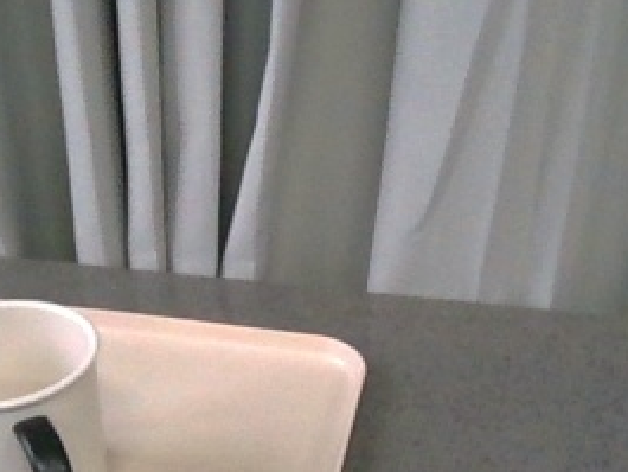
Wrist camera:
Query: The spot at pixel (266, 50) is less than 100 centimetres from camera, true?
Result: yes
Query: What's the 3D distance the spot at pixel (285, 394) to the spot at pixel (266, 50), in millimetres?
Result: roughly 219 millimetres
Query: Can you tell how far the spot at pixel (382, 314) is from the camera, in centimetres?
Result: roughly 65.2 centimetres
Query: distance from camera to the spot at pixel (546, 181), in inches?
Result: roughly 24.3 inches
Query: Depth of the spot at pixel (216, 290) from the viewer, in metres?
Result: roughly 0.678 metres
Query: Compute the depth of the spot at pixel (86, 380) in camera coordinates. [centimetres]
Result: roughly 41.6 centimetres
